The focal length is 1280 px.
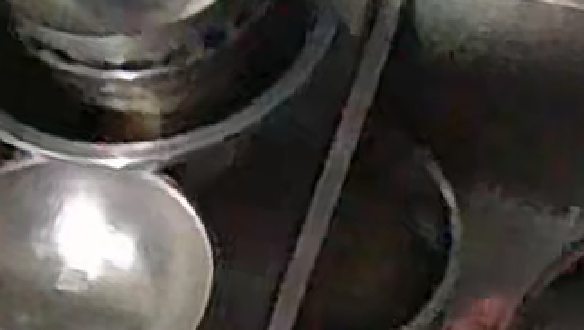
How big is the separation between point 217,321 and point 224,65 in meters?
0.112

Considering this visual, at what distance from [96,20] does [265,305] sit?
0.497 feet

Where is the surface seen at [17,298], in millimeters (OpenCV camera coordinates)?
(-111, 54, 517)

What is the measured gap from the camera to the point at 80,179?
1.725 feet

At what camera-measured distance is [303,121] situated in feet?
1.856

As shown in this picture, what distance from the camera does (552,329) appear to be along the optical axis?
52.7cm

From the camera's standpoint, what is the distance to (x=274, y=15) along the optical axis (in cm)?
56.8

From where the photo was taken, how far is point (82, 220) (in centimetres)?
53.0

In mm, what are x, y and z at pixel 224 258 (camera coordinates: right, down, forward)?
(-29, 40, 551)

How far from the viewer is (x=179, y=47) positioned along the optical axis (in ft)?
1.838

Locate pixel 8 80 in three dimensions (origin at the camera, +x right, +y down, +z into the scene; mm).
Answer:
(-134, -40, 611)

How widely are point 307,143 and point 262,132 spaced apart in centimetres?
2.1

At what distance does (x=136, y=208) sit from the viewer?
521mm

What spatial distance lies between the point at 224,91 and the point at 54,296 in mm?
115

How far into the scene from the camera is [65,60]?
1.924 feet

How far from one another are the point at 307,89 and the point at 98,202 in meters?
0.107

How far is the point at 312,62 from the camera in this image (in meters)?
0.567
